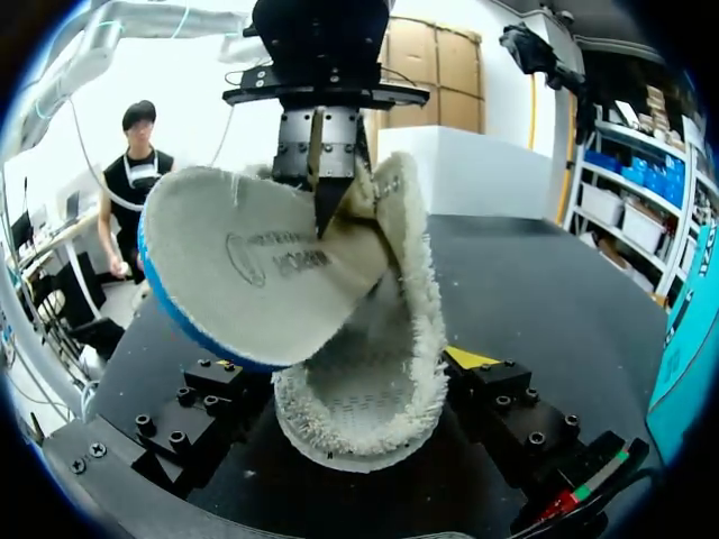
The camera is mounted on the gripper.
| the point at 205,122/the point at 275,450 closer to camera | the point at 275,450 |
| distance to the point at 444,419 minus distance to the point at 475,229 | -22 centimeters |
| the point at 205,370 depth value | 7 centimeters |
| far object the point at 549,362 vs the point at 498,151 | the point at 498,151 |
